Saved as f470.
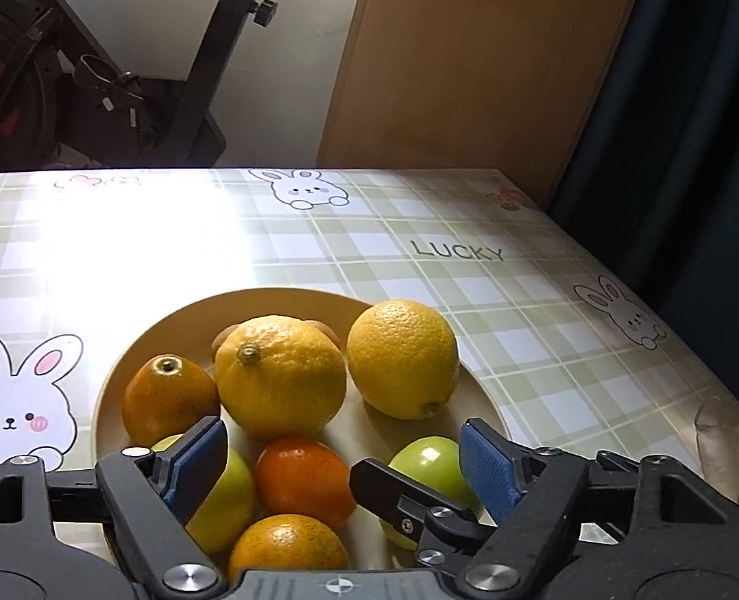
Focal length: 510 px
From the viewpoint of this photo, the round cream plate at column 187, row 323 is 25.4 cm away.
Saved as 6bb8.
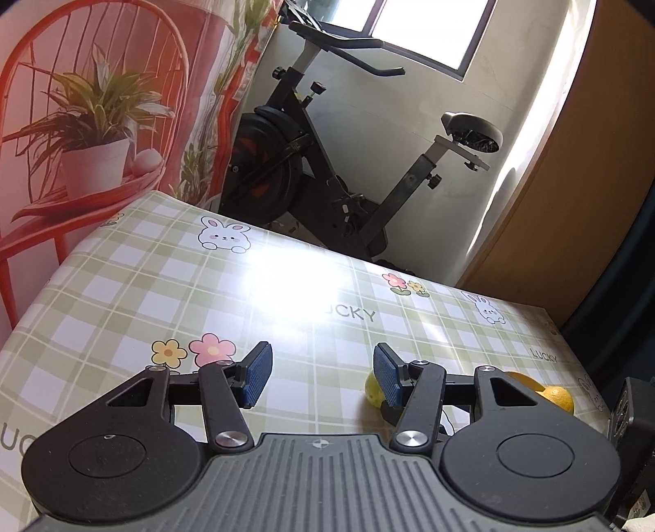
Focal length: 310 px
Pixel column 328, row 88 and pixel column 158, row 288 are 124.9 cm apart.
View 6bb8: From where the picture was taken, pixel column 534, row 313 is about 58.2 cm away.
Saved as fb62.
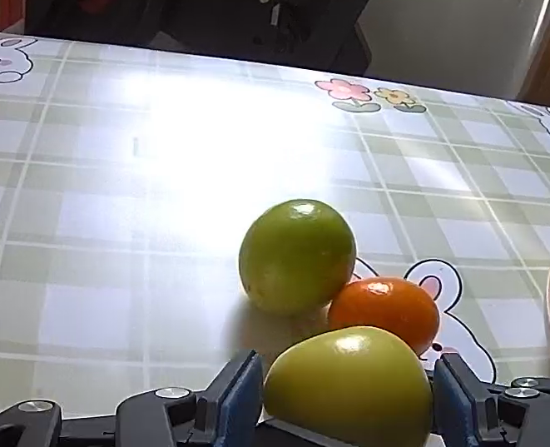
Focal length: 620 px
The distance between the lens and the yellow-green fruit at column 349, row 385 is 14.2 cm.
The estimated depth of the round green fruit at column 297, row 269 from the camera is 23.5 cm.
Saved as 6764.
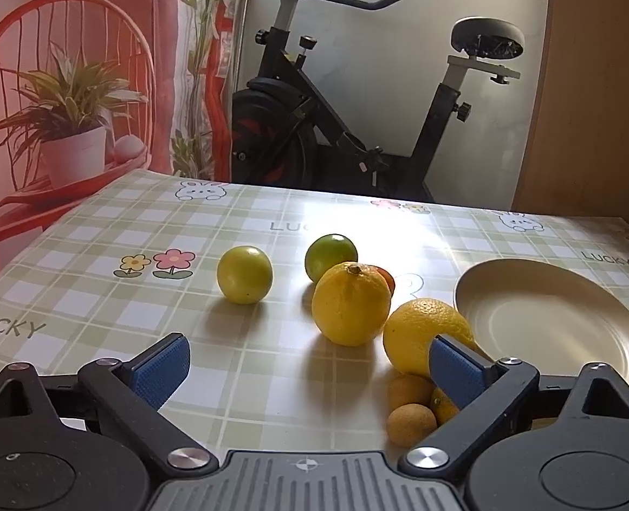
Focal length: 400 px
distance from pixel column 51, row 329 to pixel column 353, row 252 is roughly 26.4 cm
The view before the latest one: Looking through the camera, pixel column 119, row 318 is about 24.0 cm away.
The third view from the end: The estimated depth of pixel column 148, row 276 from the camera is 28.5 cm.
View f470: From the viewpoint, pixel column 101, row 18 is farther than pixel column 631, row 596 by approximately 101.0 cm.
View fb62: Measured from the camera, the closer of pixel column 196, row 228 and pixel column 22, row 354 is pixel column 22, row 354.
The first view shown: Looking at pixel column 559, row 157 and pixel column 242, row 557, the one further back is pixel column 559, row 157.
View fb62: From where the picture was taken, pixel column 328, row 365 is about 14.6 cm away.
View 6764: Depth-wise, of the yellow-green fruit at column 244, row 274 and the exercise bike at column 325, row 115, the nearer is the yellow-green fruit.
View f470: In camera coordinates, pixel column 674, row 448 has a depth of 31.0 cm.
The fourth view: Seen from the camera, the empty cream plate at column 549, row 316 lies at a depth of 33.5 cm.
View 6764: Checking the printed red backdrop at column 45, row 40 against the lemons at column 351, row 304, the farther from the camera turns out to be the printed red backdrop.
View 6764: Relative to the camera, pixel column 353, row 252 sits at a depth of 35.1 cm.
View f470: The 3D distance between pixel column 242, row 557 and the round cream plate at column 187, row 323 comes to 13.4 cm.
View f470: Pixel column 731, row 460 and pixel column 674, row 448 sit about 4.7 cm from each other.
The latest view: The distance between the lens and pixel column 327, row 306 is 27.2 cm.
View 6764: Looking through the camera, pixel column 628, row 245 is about 50.6 cm away.
